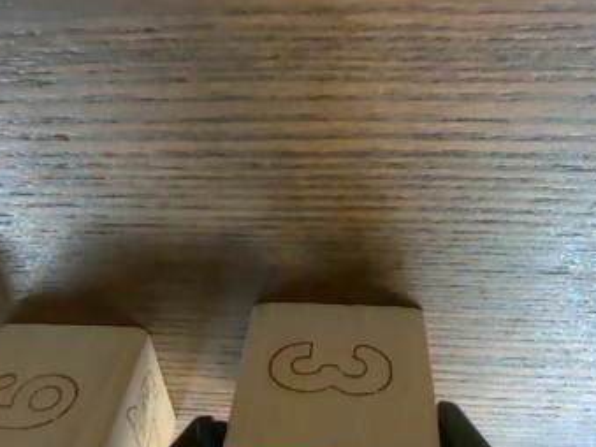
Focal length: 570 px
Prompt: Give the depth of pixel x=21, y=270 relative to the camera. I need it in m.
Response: 0.100 metres

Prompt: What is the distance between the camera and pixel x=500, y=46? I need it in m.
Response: 0.070 metres

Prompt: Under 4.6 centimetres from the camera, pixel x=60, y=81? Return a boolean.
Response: false

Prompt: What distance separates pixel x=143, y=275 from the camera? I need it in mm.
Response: 98 millimetres

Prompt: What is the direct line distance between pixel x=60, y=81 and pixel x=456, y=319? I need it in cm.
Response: 7.2 centimetres

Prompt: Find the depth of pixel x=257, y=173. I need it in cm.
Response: 8.4 centimetres

